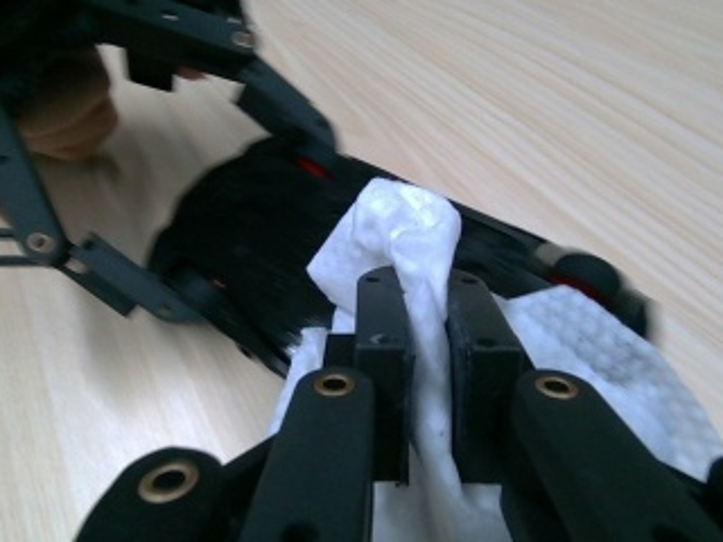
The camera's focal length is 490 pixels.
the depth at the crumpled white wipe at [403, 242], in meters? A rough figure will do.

Roughly 0.09 meters.

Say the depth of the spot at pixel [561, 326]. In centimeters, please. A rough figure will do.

Close to 9 centimeters.

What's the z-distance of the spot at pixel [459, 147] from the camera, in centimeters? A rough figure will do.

Roughly 21 centimeters from the viewpoint.

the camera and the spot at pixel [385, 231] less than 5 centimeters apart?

No.

